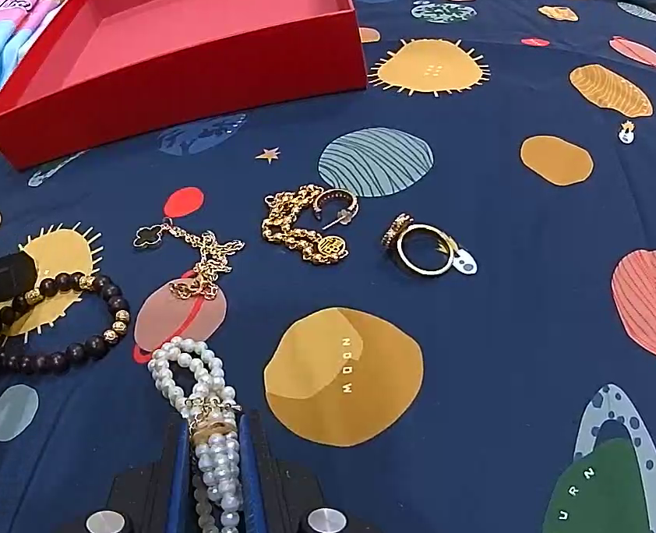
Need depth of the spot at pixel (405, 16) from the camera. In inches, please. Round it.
About 13 in.
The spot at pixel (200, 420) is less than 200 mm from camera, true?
Yes.
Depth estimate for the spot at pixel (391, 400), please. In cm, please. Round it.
About 13 cm.
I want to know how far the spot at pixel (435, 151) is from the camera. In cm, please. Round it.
About 20 cm.
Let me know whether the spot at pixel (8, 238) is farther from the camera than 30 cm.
No.
